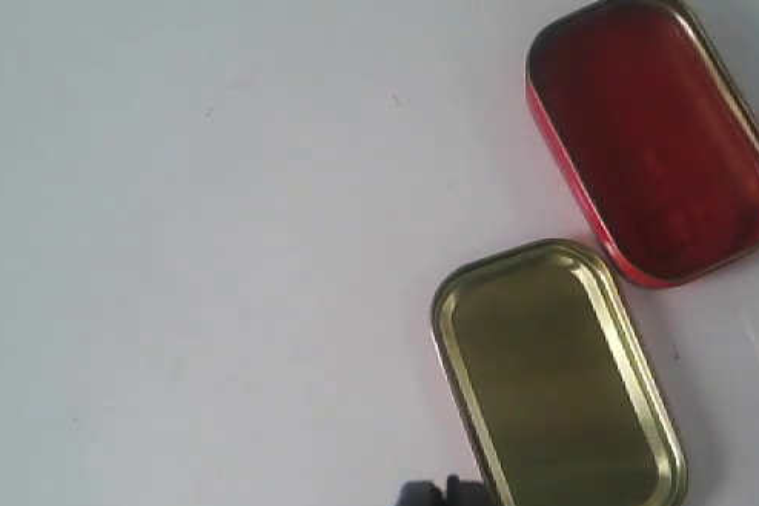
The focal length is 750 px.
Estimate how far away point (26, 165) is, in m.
0.37
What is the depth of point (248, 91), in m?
0.37
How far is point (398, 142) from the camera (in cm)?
36.7
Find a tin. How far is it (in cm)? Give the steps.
Location: (566, 422)
Opposite edges: (467, 433), (646, 366)
Apparent size = sqrt((646 - 467)**2 + (433 - 366)**2) = 191 px
Actual size ~ 8.6 cm
Depth = focal length * actual size / apparent size = 750 * 8.6 / 191 = 33.8 cm
